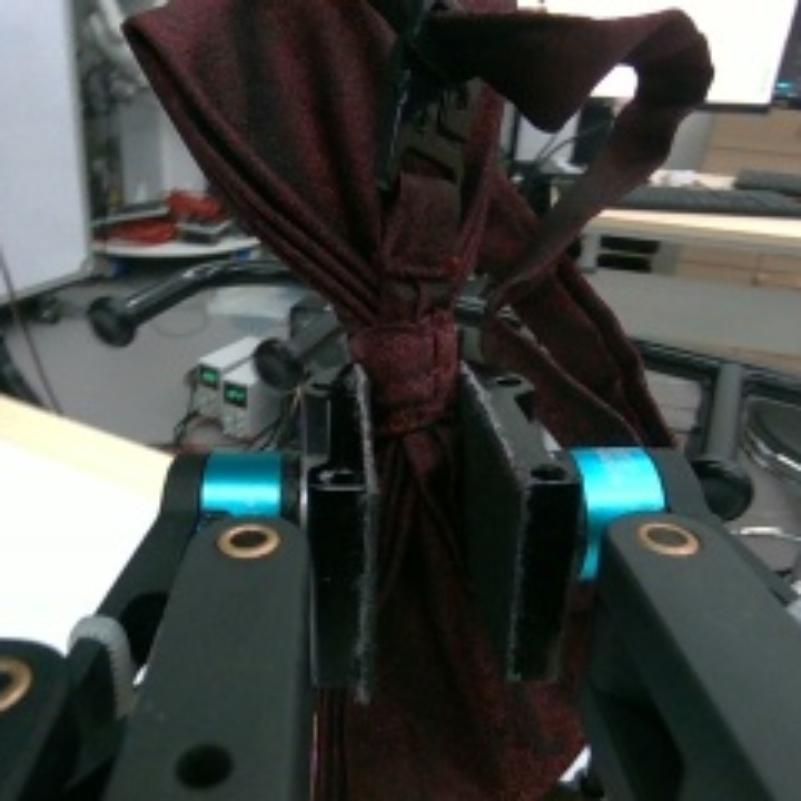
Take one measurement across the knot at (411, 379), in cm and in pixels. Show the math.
Real size ≈ 1.4 cm
Opposite edges: (400, 326), (421, 424)
Apparent size = √((421 − 400)² + (424 − 326)²) = 100 px
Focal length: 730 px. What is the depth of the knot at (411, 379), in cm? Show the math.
Depth = focal length × real size / apparent size = 730 × 1.4 / 100 = 10.2 cm
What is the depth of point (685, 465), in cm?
8.3
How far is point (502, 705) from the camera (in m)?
0.104
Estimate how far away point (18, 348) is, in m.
2.160
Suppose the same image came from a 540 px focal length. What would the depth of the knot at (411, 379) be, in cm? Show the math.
Depth = focal length × real size / apparent size = 540 × 1.4 / 100 = 7.6 cm
